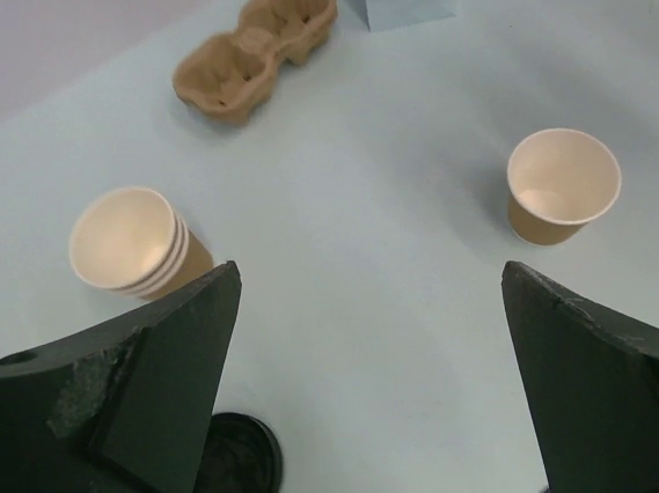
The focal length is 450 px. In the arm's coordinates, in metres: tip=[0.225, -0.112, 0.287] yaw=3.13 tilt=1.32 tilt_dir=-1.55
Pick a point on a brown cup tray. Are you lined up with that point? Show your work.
Brown cup tray: pixel (227, 76)
Spot straight below the gripper: (413, 369)
Gap right in the picture: about -0.199 m
Gap up in the picture: about 0.321 m
Picture right, in the arm's axes = (cos(yaw), sin(yaw)) = (cos(3.13), sin(3.13)) = (-1.000, 0.012)
Picture up, in the arm's axes = (-sin(yaw), cos(yaw)) = (-0.012, -1.000)
Move = gap right * picture right + gap up * picture up = -0.199 * (-1.000, 0.012) + 0.321 * (-0.012, -1.000) = (0.195, -0.323) m
Goal = tip + move = (0.225, -0.112) + (0.195, -0.323) = (0.420, -0.435) m
Length of the move = sqrt(0.195^2 + (-0.323)^2) = 0.377 m
Lined up (within 0.02 m)? 0.377 >= 0.02, so no
